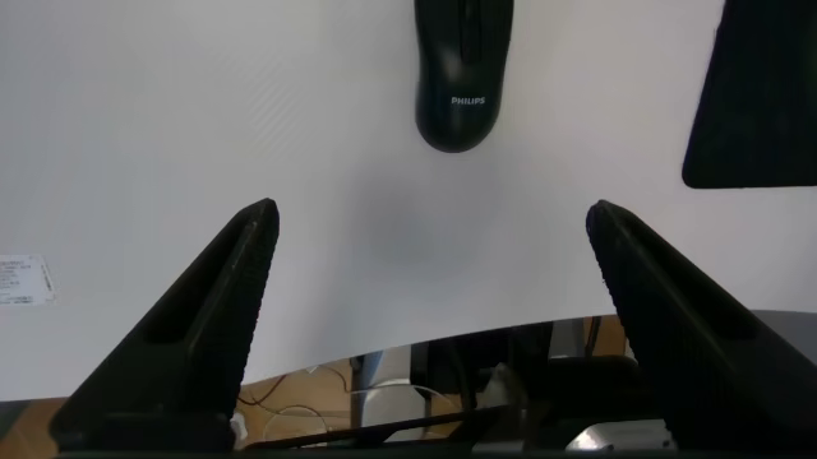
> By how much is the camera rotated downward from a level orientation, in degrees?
about 68°
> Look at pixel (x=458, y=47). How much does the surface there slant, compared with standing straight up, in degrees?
about 70°
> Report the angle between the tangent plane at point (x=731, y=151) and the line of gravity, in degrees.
about 89°
